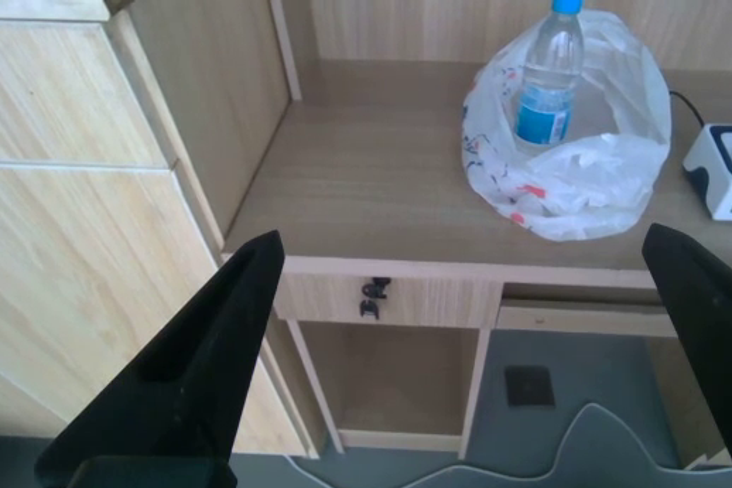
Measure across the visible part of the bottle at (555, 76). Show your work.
Actual size ≈ 5.9 cm
Opposite edges: (524, 71), (578, 81)
Size in pixels = sqrt((578 - 524)^2 + (81 - 71)^2) = 55 px
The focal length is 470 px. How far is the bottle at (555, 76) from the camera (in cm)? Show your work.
Distance = focal length * actual size / size in pixels = 470 * 5.9 / 55 = 50.4 cm
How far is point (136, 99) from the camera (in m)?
0.38
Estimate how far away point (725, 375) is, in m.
0.10
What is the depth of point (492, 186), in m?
0.52
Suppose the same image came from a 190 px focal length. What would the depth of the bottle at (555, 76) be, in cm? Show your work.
Distance = focal length * actual size / size in pixels = 190 * 5.9 / 55 = 20.4 cm
